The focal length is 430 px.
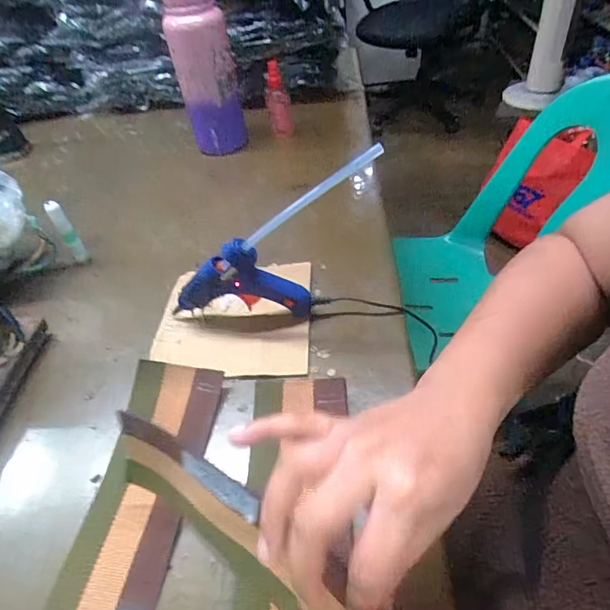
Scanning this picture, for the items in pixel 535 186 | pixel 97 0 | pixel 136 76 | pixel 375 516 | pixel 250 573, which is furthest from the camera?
pixel 535 186

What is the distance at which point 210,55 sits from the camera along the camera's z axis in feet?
2.08

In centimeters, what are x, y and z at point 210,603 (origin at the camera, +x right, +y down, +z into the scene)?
(-6.2, 19.6, 28.3)

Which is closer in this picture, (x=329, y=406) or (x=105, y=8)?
(x=329, y=406)

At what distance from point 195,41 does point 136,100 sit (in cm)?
33.9

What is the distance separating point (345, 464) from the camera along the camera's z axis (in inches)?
7.87

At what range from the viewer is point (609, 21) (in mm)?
1434

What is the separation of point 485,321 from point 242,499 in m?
0.19

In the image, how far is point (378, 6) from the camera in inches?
82.37

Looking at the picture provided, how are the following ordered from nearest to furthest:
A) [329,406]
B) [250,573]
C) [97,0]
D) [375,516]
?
[375,516], [250,573], [329,406], [97,0]

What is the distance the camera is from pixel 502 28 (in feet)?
7.30

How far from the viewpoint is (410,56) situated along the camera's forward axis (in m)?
2.19

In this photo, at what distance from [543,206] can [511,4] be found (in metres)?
1.51

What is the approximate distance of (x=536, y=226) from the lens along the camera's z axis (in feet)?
4.63

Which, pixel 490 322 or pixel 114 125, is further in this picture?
pixel 114 125

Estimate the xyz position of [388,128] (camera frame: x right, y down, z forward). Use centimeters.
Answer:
(44.8, -93.7, 232.9)

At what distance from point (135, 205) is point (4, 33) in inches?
15.43

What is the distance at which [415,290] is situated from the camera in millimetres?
1013

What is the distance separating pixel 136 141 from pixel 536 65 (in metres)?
1.72

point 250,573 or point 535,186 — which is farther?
point 535,186

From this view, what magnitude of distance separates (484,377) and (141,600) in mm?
265

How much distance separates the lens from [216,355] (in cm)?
42.3

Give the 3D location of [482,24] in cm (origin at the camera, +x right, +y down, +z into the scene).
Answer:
(93.5, -147.5, 230.3)
